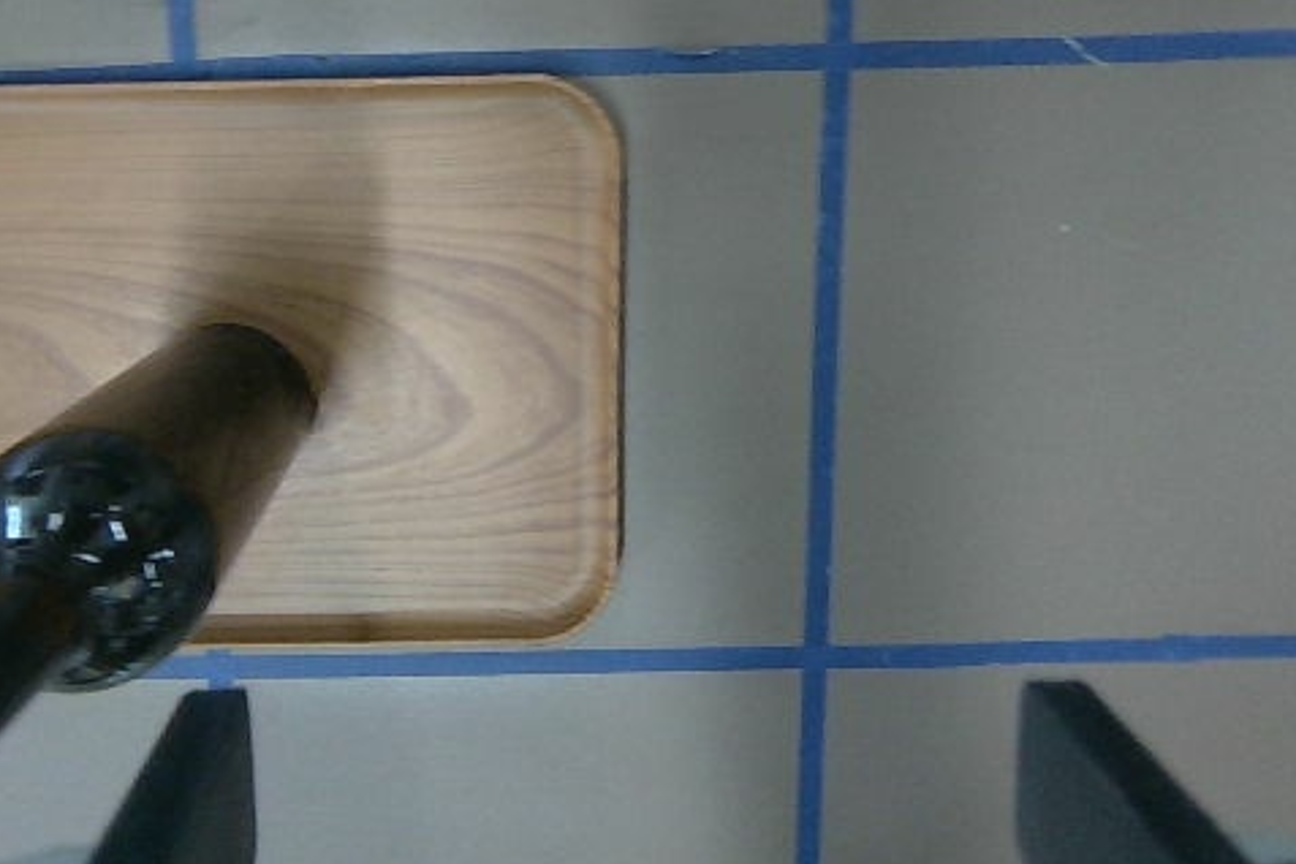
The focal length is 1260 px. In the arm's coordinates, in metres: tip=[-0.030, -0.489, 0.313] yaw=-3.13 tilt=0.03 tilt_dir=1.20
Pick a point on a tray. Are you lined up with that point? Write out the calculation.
Tray: pixel (6, 240)
Where the gripper would land: (577, 294)
Offset right in the picture ~ -0.218 m
Offset up in the picture ~ 0.026 m
Picture right, in the arm's axes = (cos(yaw), sin(yaw)) = (cos(-3.13), sin(-3.13)) = (-1.000, -0.012)
Picture up, in the arm's axes = (-sin(yaw), cos(yaw)) = (0.012, -1.000)
Move = offset right * picture right + offset up * picture up = -0.218 * (-1.000, -0.012) + 0.026 * (0.012, -1.000) = (0.218, -0.023) m
Goal = tip + move = (-0.030, -0.489) + (0.218, -0.023) = (0.188, -0.512) m
Distance to move = sqrt(0.218**2 + (-0.023)**2) = 0.219 m
Lined up (within 0.02 m)? 0.219 >= 0.02, so no
